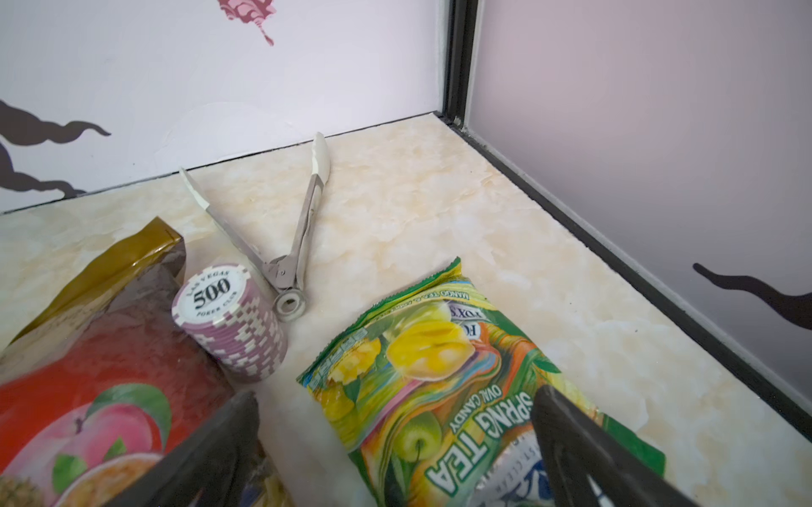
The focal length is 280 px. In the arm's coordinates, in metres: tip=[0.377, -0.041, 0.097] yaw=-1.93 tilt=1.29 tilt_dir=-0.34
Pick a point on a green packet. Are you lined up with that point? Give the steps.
Green packet: pixel (424, 382)
Where the gripper would land if it went straight down: (398, 437)
Gap right in the image ≈ 0.013 m
Gap up in the image ≈ 0.022 m
Image right, in the arm's axes = (cos(yaw), sin(yaw)) = (cos(-1.93), sin(-1.93)) = (-0.352, -0.936)
Image up, in the arm's axes = (-sin(yaw), cos(yaw)) = (0.936, -0.352)
Move = gap right × image right + gap up × image up = 0.013 × (-0.352, -0.936) + 0.022 × (0.936, -0.352) = (0.016, -0.020) m
Goal = tip + move = (0.377, -0.041) + (0.016, -0.020) = (0.393, -0.061) m
Distance to move = √(0.016² + (-0.020)²) = 0.026 m
Lined up (within 0.02 m)? 0.026 ≥ 0.02, so no
